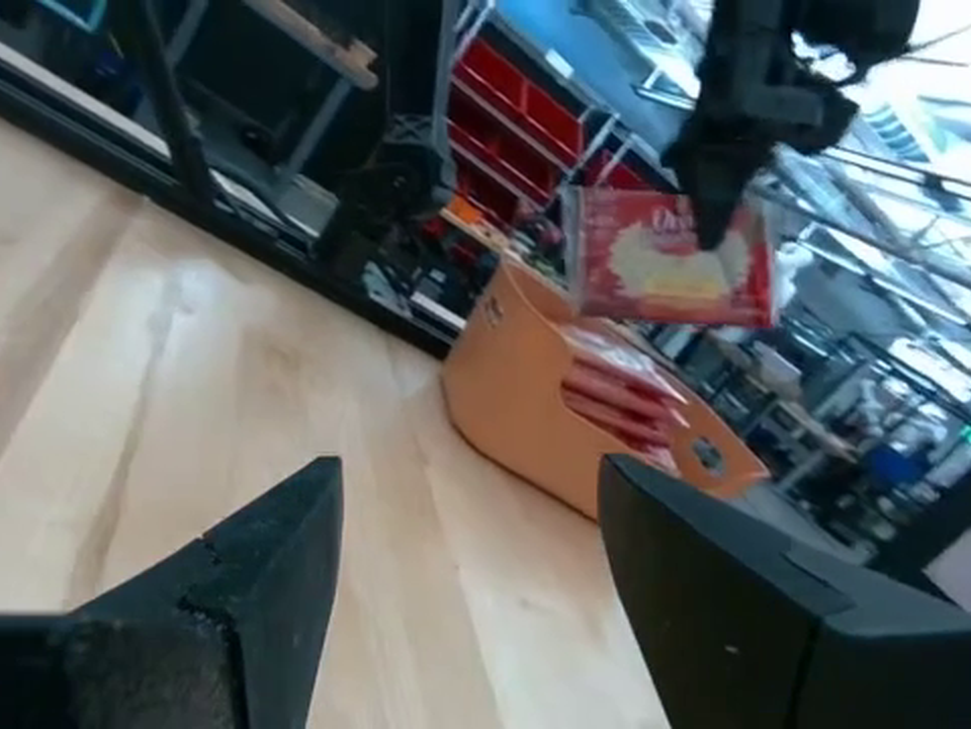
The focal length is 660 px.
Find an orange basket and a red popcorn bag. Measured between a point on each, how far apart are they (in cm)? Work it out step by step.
Orange basket: pixel (508, 363), depth ≈ 49.3 cm
Red popcorn bag: pixel (642, 274), depth ≈ 49.6 cm
Offset in the image plane ≈ 12.2 cm
Depth offset = 49.6 - 49.3 = 0.3 cm
Distance = √(offset in the image plane² + depth offset²) = √(12.2² + 0.3²) = 12.2 cm
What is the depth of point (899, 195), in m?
4.299
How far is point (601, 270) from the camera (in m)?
0.498
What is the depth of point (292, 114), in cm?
296.6
